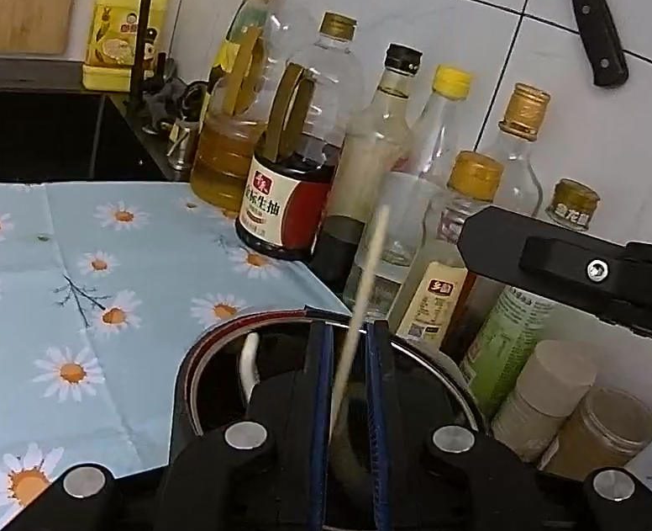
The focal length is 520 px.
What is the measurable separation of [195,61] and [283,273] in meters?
0.57

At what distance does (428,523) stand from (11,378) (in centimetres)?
34.3

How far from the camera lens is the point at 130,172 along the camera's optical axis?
2.565 feet

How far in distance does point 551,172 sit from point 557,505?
372mm

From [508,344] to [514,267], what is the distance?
0.27m

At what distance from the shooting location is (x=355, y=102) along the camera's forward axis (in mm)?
501

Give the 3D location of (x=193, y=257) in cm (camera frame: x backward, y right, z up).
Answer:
(-51.8, -13.5, 0.6)

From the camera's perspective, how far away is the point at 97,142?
93.9 centimetres

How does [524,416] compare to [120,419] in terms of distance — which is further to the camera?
[524,416]

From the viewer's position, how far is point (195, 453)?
0.261 ft

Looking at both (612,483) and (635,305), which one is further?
(635,305)

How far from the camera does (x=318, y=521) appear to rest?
73mm

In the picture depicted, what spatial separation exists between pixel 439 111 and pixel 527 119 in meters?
0.08

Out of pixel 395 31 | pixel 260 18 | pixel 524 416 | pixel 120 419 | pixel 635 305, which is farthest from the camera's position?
pixel 260 18

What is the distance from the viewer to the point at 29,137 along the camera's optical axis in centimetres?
84.8

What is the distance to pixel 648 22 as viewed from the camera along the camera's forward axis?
30.4 cm

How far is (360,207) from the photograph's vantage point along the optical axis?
492 mm

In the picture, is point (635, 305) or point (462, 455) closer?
point (462, 455)

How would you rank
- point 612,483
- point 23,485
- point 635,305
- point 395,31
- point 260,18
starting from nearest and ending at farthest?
point 612,483 < point 635,305 < point 23,485 < point 395,31 < point 260,18

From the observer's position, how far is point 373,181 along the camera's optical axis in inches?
18.77

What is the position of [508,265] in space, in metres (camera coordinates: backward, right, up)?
(-0.132, 0.048, -0.001)

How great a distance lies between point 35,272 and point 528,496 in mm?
455

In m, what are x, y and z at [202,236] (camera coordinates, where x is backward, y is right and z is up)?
(-0.554, -0.135, 0.029)
